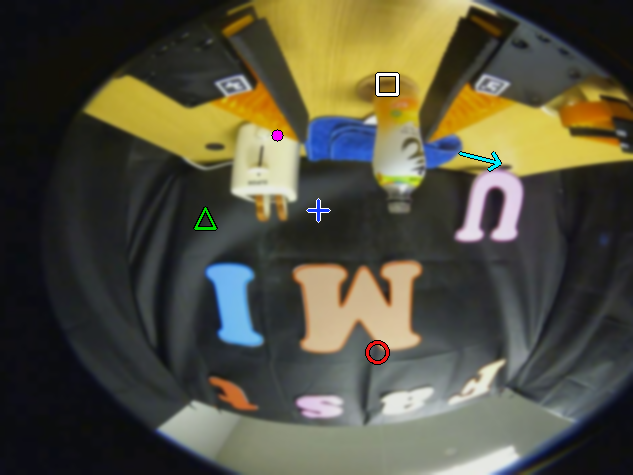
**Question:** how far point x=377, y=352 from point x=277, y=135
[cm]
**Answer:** 71.1 cm

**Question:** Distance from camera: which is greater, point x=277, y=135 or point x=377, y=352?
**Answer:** point x=377, y=352

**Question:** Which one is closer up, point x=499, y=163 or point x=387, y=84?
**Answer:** point x=387, y=84

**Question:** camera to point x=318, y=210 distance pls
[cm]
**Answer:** 56.0 cm

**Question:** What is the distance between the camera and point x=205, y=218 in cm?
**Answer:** 56.5 cm

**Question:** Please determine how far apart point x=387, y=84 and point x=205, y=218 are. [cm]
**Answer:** 56.5 cm

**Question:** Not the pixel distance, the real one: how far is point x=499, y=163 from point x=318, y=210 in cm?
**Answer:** 57.5 cm

